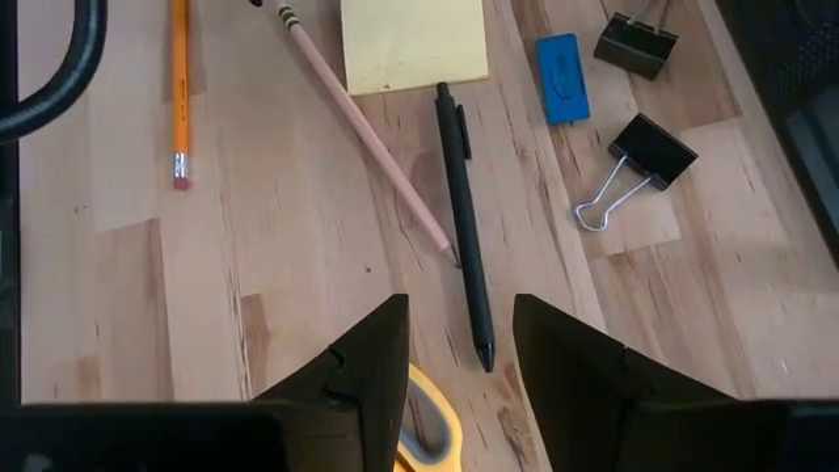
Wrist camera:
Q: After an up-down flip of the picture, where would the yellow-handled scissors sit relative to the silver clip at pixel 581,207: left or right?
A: left
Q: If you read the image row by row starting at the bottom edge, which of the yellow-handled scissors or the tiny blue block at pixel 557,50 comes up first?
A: the yellow-handled scissors
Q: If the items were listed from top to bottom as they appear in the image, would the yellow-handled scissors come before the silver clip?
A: no
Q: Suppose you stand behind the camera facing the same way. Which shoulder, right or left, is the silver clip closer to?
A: right
